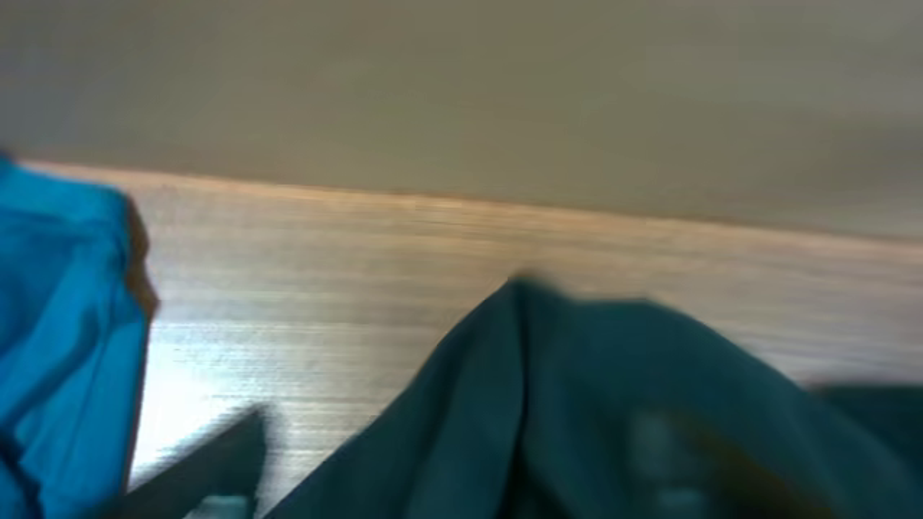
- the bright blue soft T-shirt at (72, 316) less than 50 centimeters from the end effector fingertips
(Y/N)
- Y.
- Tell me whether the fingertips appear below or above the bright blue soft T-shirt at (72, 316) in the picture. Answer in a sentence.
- The fingertips appear below the bright blue soft T-shirt at (72, 316) in the picture.
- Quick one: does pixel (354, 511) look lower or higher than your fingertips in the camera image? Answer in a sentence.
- Pixel (354, 511) is lower in the camera image.
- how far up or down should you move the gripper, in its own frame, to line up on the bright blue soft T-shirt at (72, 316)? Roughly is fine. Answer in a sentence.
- The gripper's vertical error to the bright blue soft T-shirt at (72, 316), expressed in its own frame, is 7 centimeters down.
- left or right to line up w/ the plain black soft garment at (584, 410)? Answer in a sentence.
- Aligning the TCP with the plain black soft garment at (584, 410) requires a shift to the right.
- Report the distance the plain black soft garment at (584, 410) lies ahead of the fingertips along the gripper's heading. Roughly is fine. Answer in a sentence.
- Projected onto the approach axis, the distance from the fingertips to the plain black soft garment at (584, 410) comes to 11 centimeters.
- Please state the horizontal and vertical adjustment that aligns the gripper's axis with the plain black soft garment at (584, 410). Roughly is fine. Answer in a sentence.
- The alignment correction needed for the plain black soft garment at (584, 410) in the gripper frame is 6 centimeters to the right and 10 centimeters down.
